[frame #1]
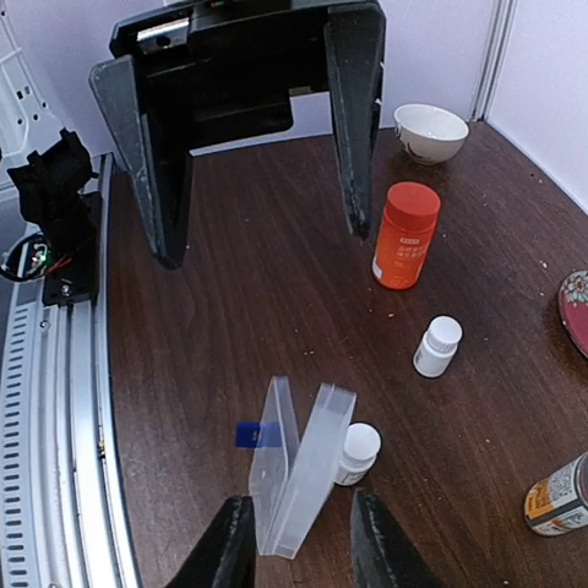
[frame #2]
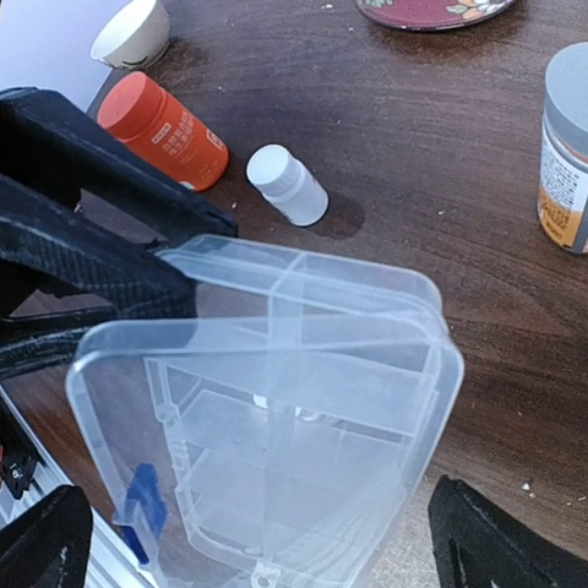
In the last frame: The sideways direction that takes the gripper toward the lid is left.
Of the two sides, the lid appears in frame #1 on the right.
